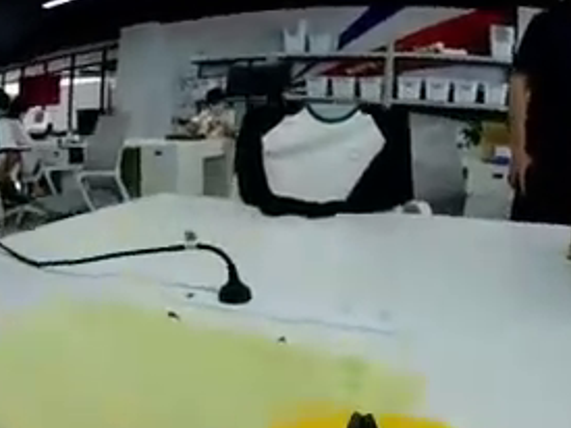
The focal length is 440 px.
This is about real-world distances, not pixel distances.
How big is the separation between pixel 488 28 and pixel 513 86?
3727 millimetres

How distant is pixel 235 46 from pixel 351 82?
1.720 m

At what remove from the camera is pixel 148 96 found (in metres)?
6.076

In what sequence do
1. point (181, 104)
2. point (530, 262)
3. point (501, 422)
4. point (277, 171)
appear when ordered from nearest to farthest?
point (501, 422) → point (530, 262) → point (277, 171) → point (181, 104)

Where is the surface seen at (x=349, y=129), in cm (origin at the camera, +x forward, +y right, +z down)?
(110.3, 16.2, -21.6)

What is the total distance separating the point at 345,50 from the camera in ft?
16.679

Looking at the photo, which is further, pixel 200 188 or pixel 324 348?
pixel 200 188

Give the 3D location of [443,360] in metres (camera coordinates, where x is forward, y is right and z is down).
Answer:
(0.352, 0.135, 0.130)

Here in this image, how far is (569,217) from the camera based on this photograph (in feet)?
4.199

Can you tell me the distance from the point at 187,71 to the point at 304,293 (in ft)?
19.312

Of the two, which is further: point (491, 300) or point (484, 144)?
point (484, 144)

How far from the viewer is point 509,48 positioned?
4.164 metres

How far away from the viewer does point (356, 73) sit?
4972 mm

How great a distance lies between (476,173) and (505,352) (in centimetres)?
250.5

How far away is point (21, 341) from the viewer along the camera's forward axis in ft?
1.125

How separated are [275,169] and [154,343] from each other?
0.794m

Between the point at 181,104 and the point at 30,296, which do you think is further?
the point at 181,104

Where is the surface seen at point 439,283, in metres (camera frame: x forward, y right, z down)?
(0.541, 0.198, 0.092)

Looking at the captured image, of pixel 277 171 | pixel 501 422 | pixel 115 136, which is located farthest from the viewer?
pixel 115 136

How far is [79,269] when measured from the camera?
0.581m

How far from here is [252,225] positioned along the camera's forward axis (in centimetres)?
84.7

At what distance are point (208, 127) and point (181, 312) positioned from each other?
412.5cm

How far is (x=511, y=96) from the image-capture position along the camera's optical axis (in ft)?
4.663
